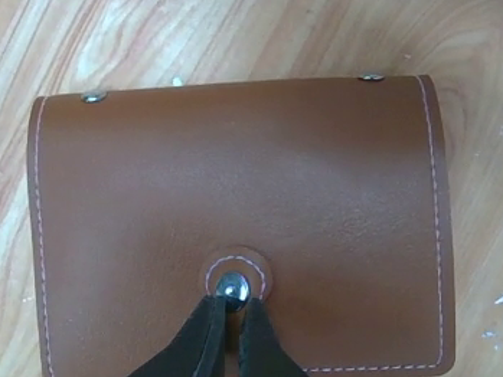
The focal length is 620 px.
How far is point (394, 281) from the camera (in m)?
0.15
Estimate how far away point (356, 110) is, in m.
0.15
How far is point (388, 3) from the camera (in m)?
0.17
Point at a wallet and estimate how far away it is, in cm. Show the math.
Position in the image: (268, 182)
Opposite edges: (33, 248), (451, 221)
Apparent size = √((451 − 33)² + (248 − 221)²) = 419 px
Real size ≈ 10.3 cm
Distance from the camera = focal length × real size ÷ apparent size = 620 × 10.3 ÷ 419 = 15.2 cm
